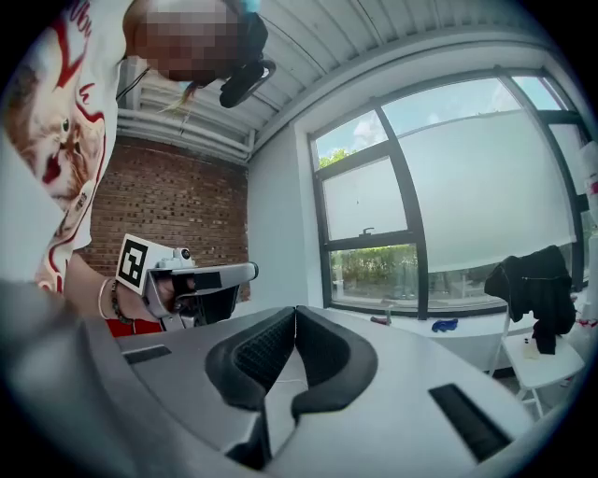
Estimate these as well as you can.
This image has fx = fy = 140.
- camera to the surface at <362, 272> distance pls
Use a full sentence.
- Seen from the camera, the surface at <362, 272> lies at a depth of 1.32 meters.
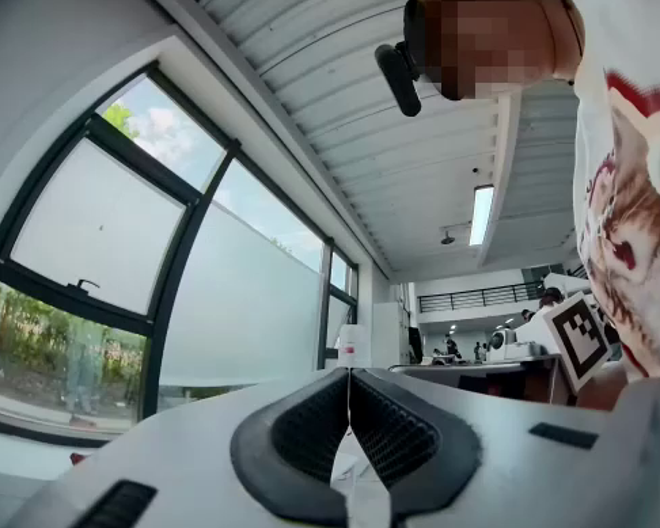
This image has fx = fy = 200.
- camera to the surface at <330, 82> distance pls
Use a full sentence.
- Seen from the camera, the surface at <330, 82> lies at a depth of 1.40 meters.
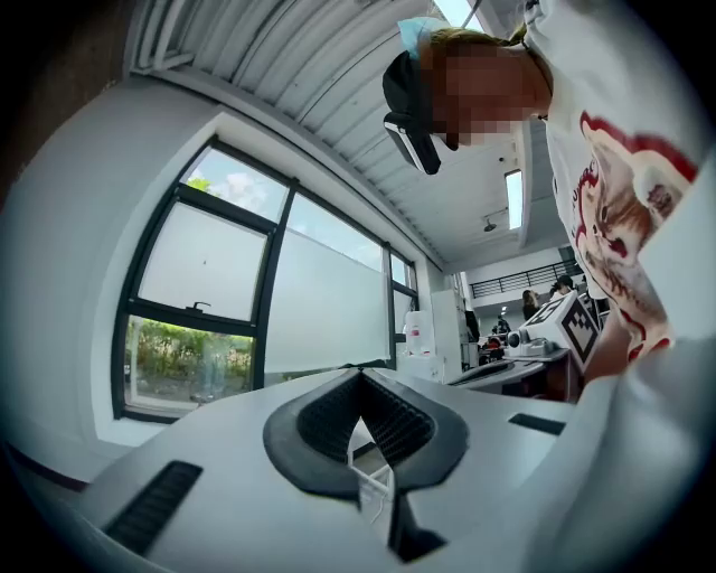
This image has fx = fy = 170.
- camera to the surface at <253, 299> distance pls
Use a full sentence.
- Seen from the camera, the surface at <253, 299> lies at a depth of 1.15 meters.
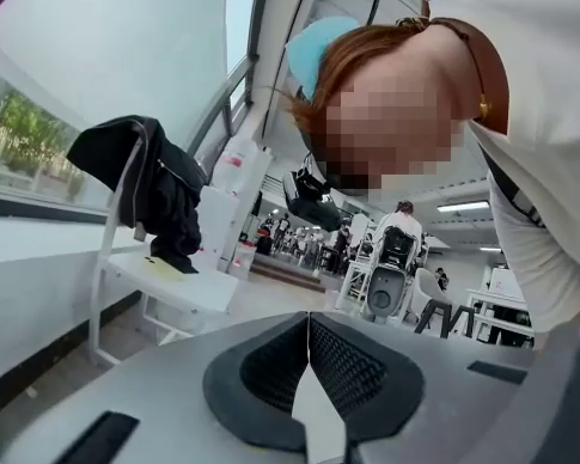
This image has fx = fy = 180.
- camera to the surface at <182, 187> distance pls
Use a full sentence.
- Seen from the camera, the surface at <182, 187> lies at a depth of 0.65 meters.
